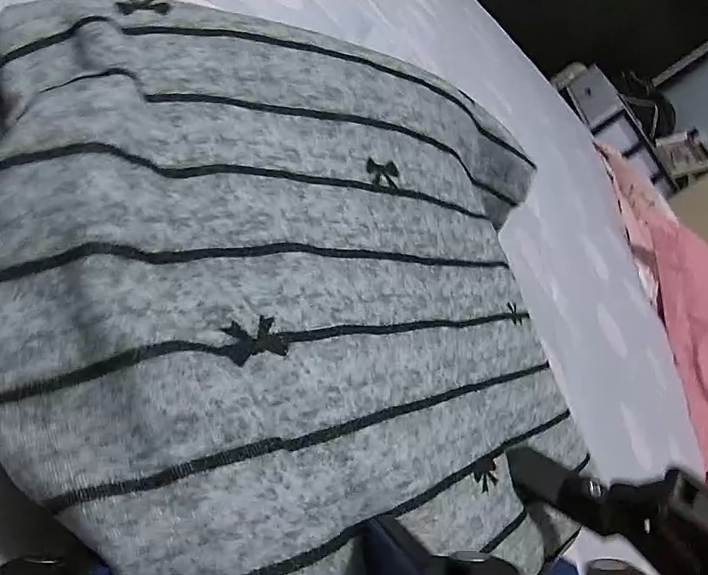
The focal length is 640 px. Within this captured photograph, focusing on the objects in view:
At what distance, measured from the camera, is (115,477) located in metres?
0.10

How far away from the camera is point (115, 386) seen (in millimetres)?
109

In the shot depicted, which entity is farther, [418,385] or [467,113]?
[467,113]

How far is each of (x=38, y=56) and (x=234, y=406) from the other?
4.12 inches

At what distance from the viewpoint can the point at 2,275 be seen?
0.11 metres

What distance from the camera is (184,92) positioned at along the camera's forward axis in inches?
6.43

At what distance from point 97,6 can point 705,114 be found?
2.38m

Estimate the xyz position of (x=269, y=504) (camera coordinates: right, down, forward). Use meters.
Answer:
(-0.016, 0.042, 0.119)

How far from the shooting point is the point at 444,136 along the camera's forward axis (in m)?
0.26

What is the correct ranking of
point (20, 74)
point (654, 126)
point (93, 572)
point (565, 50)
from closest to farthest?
point (93, 572), point (20, 74), point (654, 126), point (565, 50)

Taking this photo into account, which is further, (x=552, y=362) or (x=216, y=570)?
(x=552, y=362)

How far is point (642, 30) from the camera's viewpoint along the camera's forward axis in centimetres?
214.4

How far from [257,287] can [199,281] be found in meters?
0.02

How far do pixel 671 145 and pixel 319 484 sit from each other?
2.10 meters

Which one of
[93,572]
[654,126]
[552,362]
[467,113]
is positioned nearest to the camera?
[93,572]

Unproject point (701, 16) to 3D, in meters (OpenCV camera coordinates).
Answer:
(1.363, -1.084, 2.065)

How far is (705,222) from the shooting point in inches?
60.87

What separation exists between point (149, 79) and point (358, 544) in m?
0.13

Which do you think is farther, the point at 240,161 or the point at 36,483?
the point at 240,161

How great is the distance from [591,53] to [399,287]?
7.901 feet

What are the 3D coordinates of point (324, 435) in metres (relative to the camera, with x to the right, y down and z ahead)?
(-0.006, 0.033, 0.141)

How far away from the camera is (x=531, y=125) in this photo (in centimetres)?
91.4

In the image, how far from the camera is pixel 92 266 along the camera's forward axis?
116mm
